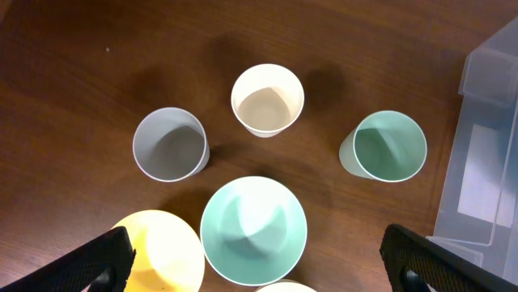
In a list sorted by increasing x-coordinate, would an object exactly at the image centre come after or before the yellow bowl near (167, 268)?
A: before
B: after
B
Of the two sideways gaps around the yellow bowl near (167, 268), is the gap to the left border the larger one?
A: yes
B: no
B
